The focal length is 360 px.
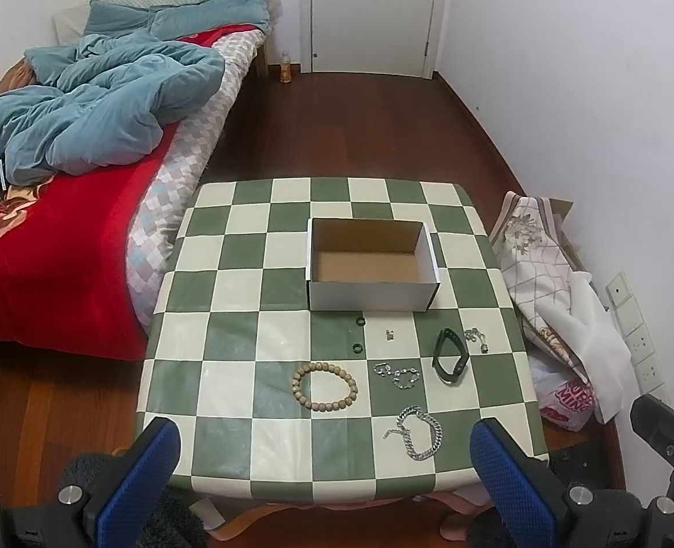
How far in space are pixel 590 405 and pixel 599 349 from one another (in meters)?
0.15

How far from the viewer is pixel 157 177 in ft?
2.23

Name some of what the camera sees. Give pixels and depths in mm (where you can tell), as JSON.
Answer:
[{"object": "black band", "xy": [450, 355]}, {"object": "small silver chain", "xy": [476, 335]}, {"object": "thick silver chain bracelet", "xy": [420, 433]}, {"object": "empty white cardboard box", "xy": [371, 265], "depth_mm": 568}, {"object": "thin silver chain", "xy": [397, 375]}, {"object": "wooden bead bracelet", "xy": [324, 386]}]

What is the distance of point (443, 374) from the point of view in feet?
1.46

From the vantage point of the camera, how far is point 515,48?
1206 millimetres

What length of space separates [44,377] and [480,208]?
1.76 metres

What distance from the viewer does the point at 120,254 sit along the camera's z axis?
1.788 feet

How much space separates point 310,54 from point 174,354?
2.35 m

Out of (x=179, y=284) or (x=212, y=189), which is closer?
(x=179, y=284)

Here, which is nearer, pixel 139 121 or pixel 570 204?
pixel 139 121

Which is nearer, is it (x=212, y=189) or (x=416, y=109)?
(x=212, y=189)

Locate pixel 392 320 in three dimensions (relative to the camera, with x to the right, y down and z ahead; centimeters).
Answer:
(8.1, 6.7, 51.0)

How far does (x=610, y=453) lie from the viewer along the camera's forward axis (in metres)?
0.72

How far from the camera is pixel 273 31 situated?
6.392 feet

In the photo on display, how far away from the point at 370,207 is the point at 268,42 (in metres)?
2.06

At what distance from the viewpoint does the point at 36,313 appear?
0.59 metres

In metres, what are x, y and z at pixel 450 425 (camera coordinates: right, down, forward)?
(0.151, 0.194, 0.414)

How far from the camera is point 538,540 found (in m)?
0.06
